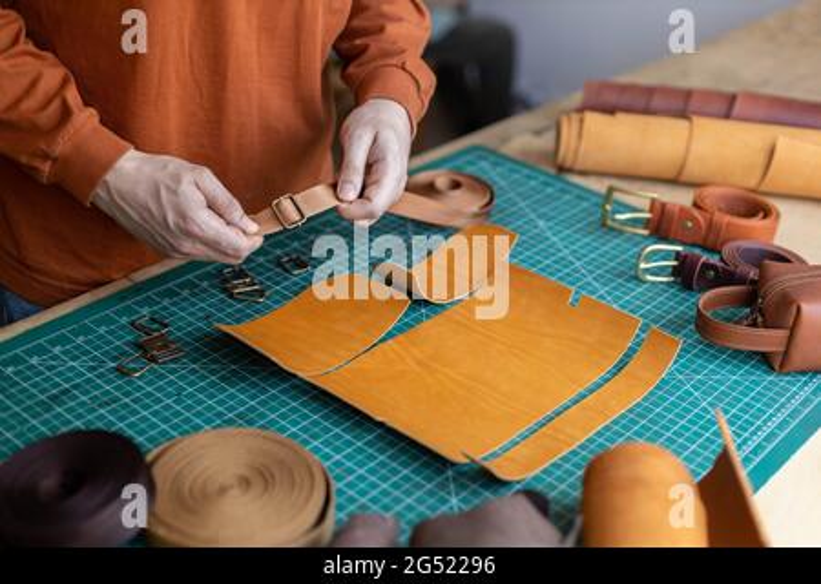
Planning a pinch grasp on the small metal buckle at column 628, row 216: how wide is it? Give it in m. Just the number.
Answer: 0.05
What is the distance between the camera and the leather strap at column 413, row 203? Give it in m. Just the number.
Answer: 1.48
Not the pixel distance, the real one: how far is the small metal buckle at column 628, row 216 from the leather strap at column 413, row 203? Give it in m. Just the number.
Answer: 0.22
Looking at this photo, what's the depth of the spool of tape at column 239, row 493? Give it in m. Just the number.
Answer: 1.08
